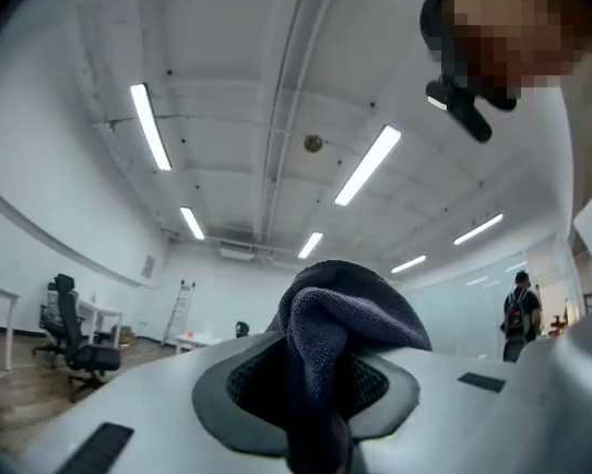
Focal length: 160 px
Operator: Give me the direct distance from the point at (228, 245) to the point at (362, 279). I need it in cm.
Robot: My estimate is 472.6 cm.
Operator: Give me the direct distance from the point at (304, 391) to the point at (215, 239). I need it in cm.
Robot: My estimate is 465.6 cm.
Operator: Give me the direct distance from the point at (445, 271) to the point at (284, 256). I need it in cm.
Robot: My estimate is 492.5 cm.
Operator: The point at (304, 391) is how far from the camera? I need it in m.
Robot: Its depth is about 0.061 m.
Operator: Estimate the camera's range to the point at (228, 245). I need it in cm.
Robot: Roughly 441.5 cm.
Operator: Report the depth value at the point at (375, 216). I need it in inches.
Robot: About 152.8 in from the camera.
